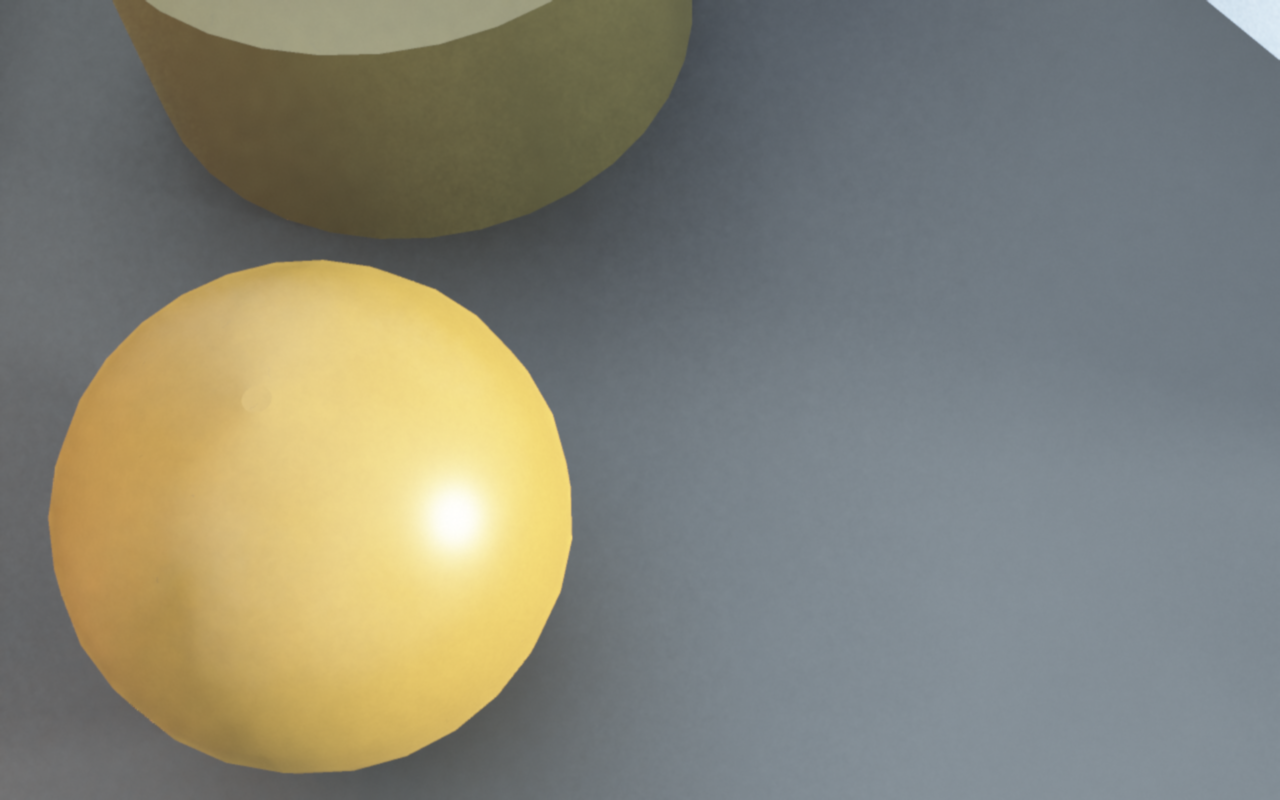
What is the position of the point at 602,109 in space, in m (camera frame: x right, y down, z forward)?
(-0.006, -0.047, 0.262)

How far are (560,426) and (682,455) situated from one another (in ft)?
0.065

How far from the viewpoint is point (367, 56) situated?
229mm

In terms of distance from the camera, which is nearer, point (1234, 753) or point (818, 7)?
point (1234, 753)

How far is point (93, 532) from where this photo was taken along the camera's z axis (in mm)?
186

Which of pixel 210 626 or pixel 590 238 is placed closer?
pixel 210 626

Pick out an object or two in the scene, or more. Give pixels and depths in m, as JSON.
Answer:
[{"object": "ball", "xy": [310, 517], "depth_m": 0.179}]

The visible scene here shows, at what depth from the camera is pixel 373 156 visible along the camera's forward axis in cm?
25.0

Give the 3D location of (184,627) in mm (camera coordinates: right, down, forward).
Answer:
(-52, 26, 182)

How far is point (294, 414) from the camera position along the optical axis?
18.1 cm

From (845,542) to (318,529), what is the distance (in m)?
0.093

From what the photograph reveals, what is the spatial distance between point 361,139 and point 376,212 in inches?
0.79

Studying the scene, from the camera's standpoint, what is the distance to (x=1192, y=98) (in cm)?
27.9

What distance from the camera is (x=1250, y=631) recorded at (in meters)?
0.235

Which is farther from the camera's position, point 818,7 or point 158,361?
point 818,7

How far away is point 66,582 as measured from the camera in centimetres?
19.4

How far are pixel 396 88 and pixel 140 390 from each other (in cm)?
6.9

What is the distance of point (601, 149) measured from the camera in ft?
0.887
